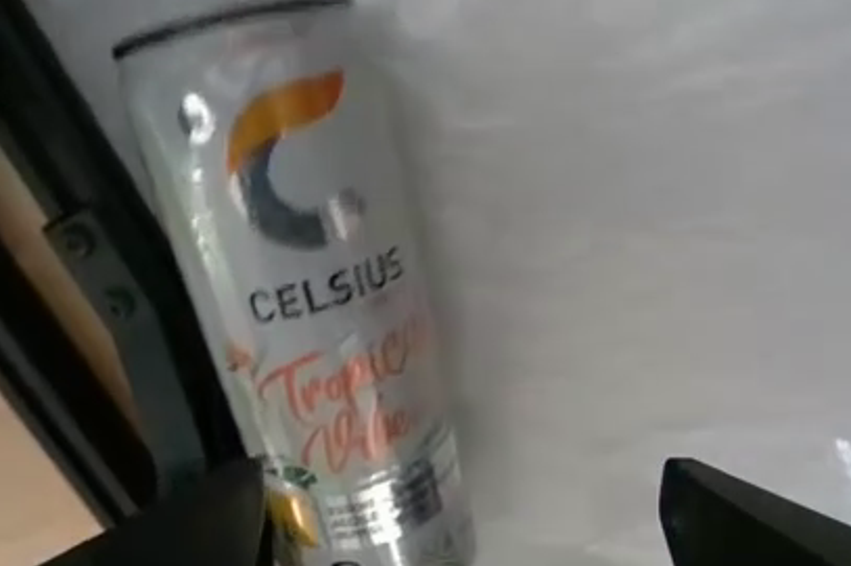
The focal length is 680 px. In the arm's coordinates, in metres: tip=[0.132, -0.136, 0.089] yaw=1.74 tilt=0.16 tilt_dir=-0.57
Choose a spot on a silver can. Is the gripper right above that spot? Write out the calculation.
Silver can: pixel (327, 343)
Spot straight below the gripper: (467, 295)
Error right in the image ~ -0.028 m
Error up in the image ~ 0.008 m (measured parallel to the ground, though from here the point appears below the landing spot)
Image right, in the arm's axes = (cos(yaw), sin(yaw)) = (cos(1.74), sin(1.74)) = (-0.168, 0.986)
Image up, in the arm's axes = (-sin(yaw), cos(yaw)) = (-0.986, -0.168)
Move = error right * image right + error up * image up = -0.028 * (-0.168, 0.986) + 0.008 * (-0.986, -0.168) = (-0.003, -0.029) m
Target = tip + move = (0.132, -0.136) + (-0.003, -0.029) = (0.129, -0.165) m
Distance to move = sqrt((-0.003)**2 + (-0.029)**2) = 0.029 m
Lined up (within 0.02 m)? 0.029 >= 0.02, so no
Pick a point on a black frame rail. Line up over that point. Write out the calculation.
Black frame rail: pixel (124, 341)
Spot straight below the gripper: (467, 295)
Error right in the image ~ -0.089 m
Error up in the image ~ -0.007 m
Image right, in the arm's axes = (cos(yaw), sin(yaw)) = (cos(1.74), sin(1.74)) = (-0.168, 0.986)
Image up, in the arm's axes = (-sin(yaw), cos(yaw)) = (-0.986, -0.168)
Move = error right * image right + error up * image up = -0.089 * (-0.168, 0.986) + (-0.007) * (-0.986, -0.168) = (0.022, -0.087) m
Target = tip + move = (0.132, -0.136) + (0.022, -0.087) = (0.154, -0.223) m
Distance to move = sqrt(0.022**2 + (-0.087)**2) = 0.090 m
Lined up before moving (within 0.02 m)? 0.090 >= 0.02, so no
